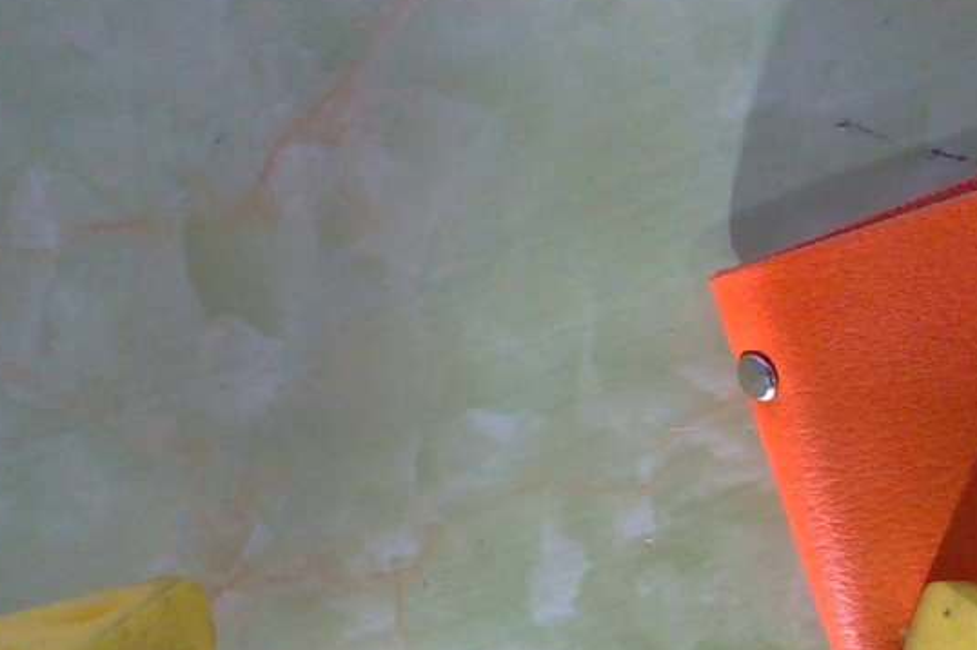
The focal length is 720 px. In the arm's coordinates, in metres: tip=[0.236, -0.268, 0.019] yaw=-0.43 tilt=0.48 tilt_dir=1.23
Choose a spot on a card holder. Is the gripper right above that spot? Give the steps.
Card holder: at (917, 442)
Where the gripper would land: (565, 553)
Error right in the image ≈ 0.044 m
Error up in the image ≈ 0.019 m
Image right, in the arm's axes = (cos(yaw), sin(yaw)) = (cos(-0.43), sin(-0.43)) = (0.909, -0.417)
Image up, in the arm's axes = (-sin(yaw), cos(yaw)) = (0.417, 0.909)
Move = error right × image right + error up × image up = 0.044 × (0.909, -0.417) + 0.019 × (0.417, 0.909) = (0.048, -0.001) m
Target = tip + move = (0.236, -0.268) + (0.048, -0.001) = (0.284, -0.269) m
Distance to move = √(0.048² + (-0.001)²) = 0.048 m
Lined up (within 0.02 m)? 0.048 ≥ 0.02, so no
